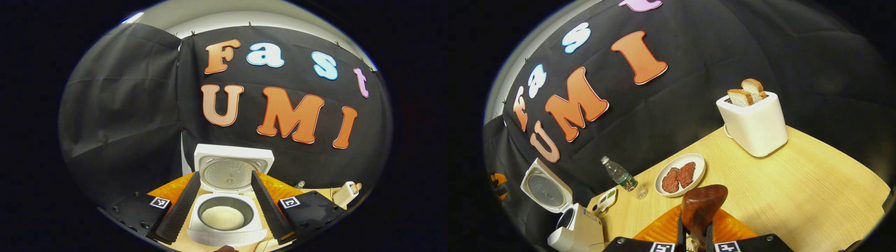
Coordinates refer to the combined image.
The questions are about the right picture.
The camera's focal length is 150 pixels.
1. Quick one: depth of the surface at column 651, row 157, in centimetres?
73.2 cm
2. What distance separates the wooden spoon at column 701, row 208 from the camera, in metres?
0.077 m
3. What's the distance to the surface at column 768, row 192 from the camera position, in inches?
8.7 in
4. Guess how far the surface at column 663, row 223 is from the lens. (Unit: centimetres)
9.0 cm
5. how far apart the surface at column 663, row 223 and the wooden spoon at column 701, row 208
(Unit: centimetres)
4.1 cm
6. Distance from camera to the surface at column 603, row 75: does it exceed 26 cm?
yes
